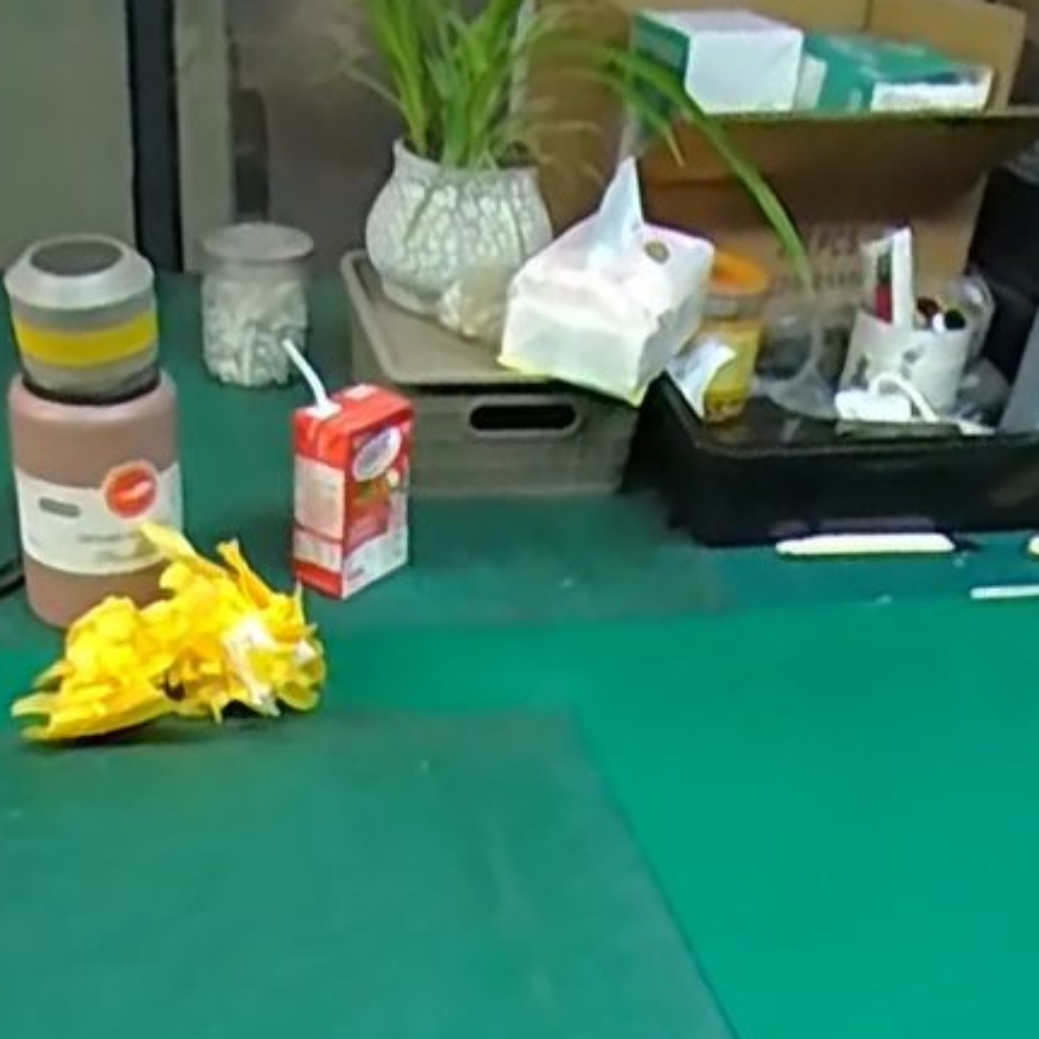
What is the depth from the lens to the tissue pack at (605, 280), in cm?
93.4
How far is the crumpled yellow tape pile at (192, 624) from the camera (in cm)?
76.4
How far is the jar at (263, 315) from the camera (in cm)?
107.7
